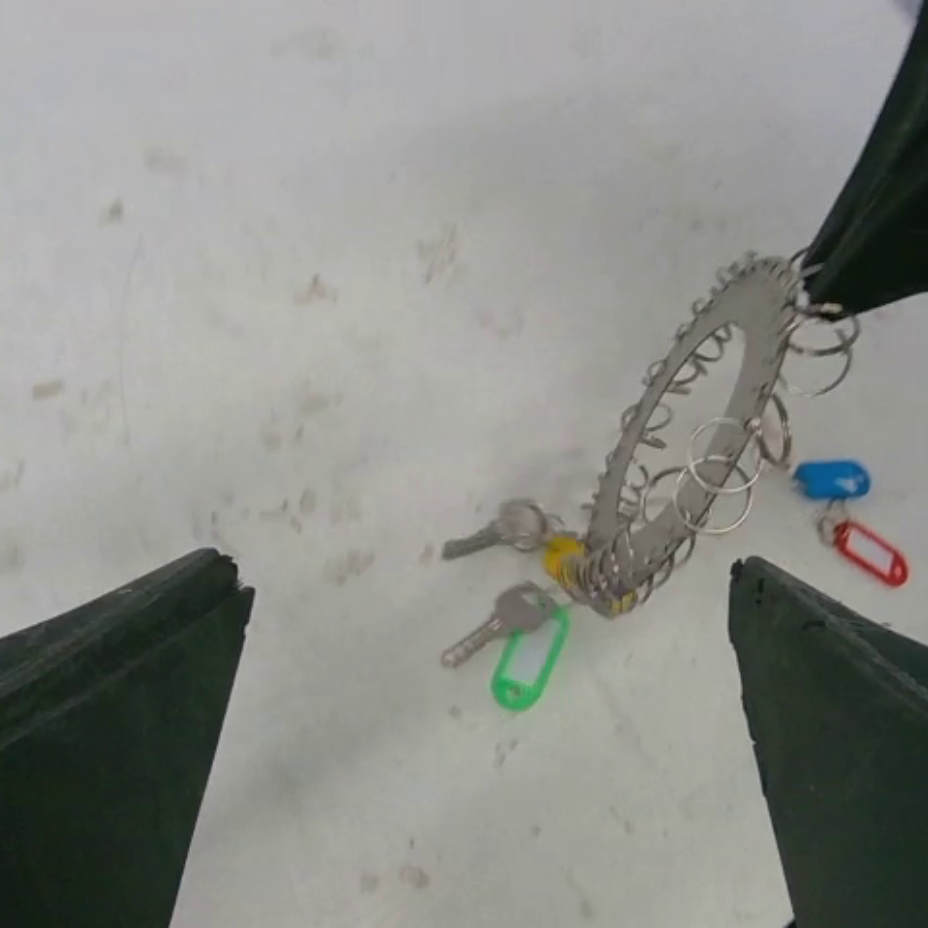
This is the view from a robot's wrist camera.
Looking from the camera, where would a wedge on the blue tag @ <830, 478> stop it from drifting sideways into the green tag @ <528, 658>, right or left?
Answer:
left
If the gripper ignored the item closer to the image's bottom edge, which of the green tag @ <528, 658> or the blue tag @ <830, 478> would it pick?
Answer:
the blue tag
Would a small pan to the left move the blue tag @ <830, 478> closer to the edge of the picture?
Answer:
yes
